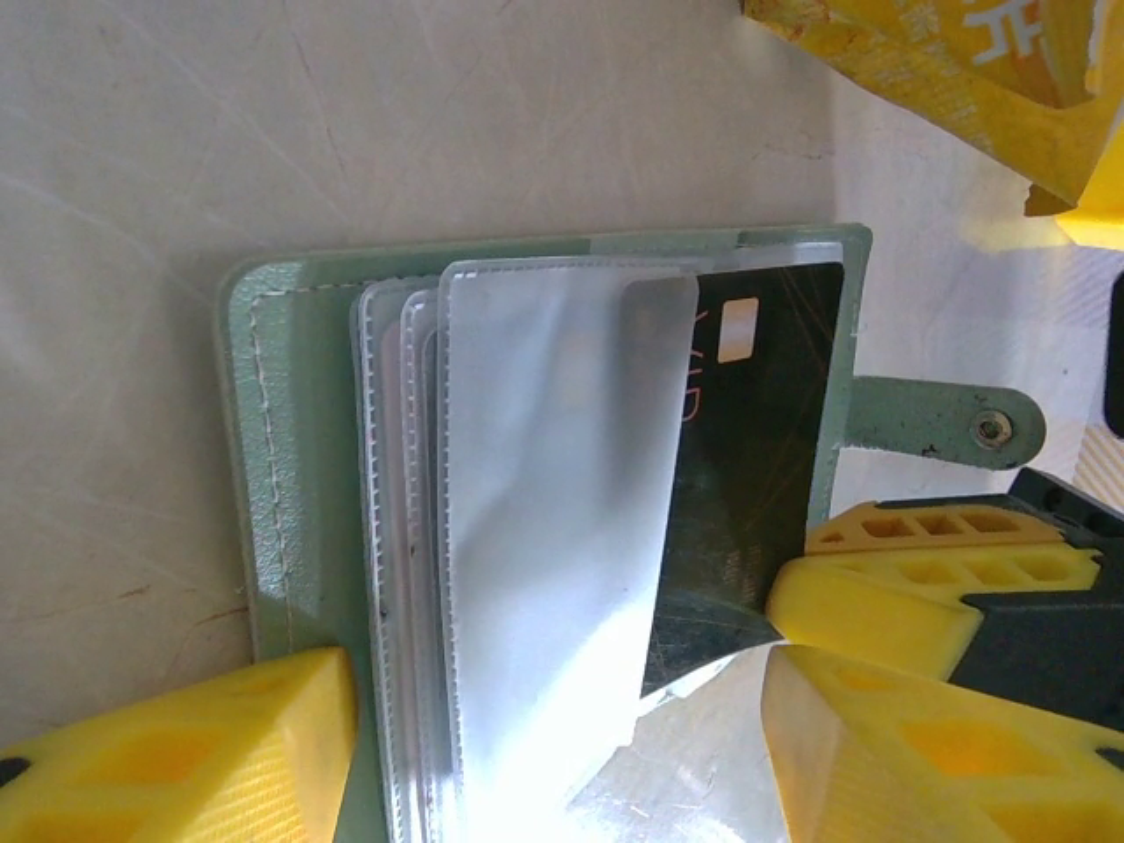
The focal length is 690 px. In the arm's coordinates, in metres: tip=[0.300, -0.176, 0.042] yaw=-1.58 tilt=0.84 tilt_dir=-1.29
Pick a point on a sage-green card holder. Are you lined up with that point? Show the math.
Sage-green card holder: pixel (281, 476)
Where the gripper would land if lowered vertically: (498, 652)
Error right in the picture ≈ -0.025 m
Error up in the picture ≈ 0.032 m
Picture right, in the arm's axes = (cos(yaw), sin(yaw)) = (cos(-1.58), sin(-1.58)) = (-0.009, -1.000)
Picture up, in the arm's axes = (-sin(yaw), cos(yaw)) = (1.000, -0.009)
Move = error right * picture right + error up * picture up = -0.025 * (-0.009, -1.000) + 0.032 * (1.000, -0.009) = (0.032, 0.025) m
New position = tip + move = (0.300, -0.176) + (0.032, 0.025) = (0.332, -0.151) m
Length of the move = sqrt(0.032^2 + 0.025^2) = 0.041 m
Lined up (within 0.02 m)? 0.041 >= 0.02, so no
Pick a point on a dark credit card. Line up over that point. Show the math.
Dark credit card: pixel (759, 439)
Where the gripper would land if lowered vertically: (498, 652)
Error right in the picture ≈ 0.059 m
Error up in the picture ≈ 0.023 m
Picture right, in the arm's axes = (cos(yaw), sin(yaw)) = (cos(-1.58), sin(-1.58)) = (-0.009, -1.000)
Picture up, in the arm's axes = (-sin(yaw), cos(yaw)) = (1.000, -0.009)
Move = error right * picture right + error up * picture up = 0.059 * (-0.009, -1.000) + 0.023 * (1.000, -0.009) = (0.022, -0.059) m
New position = tip + move = (0.300, -0.176) + (0.022, -0.059) = (0.322, -0.235) m
Length of the move = sqrt(0.022^2 + (-0.059)^2) = 0.063 m
Lined up before the move (within 0.02 m)? 0.063 >= 0.02, so no
